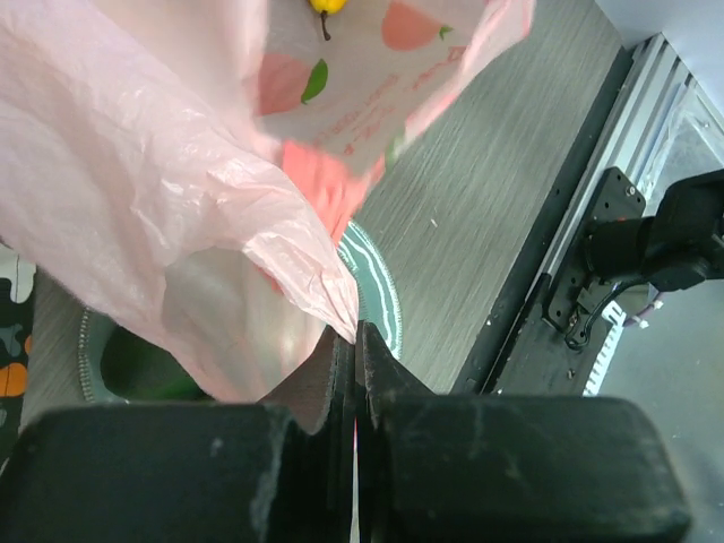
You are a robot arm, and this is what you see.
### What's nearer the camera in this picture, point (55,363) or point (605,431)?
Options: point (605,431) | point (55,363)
point (605,431)

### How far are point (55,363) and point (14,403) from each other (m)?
0.03m

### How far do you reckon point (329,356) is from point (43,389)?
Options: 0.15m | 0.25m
0.25m

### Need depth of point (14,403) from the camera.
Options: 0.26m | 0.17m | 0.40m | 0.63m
0.26m

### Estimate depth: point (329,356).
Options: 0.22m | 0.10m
0.10m

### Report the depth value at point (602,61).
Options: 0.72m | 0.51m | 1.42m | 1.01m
0.51m

